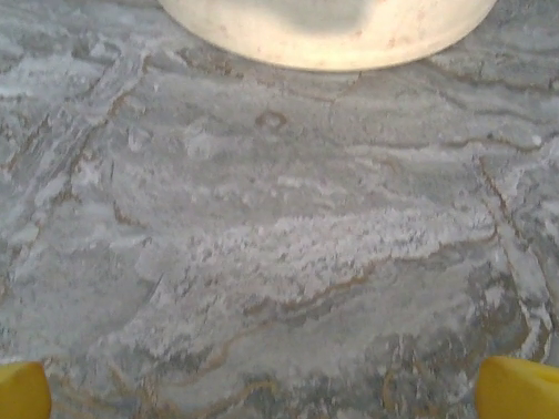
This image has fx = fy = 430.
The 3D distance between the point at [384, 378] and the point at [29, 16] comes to 0.26 m.
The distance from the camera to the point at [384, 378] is 0.15 m.
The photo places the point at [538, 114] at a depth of 0.22 m.
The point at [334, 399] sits 0.14 m from the camera.
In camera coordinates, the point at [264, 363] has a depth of 0.15 m.
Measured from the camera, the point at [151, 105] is 0.21 m away.
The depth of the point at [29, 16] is 0.24 m.
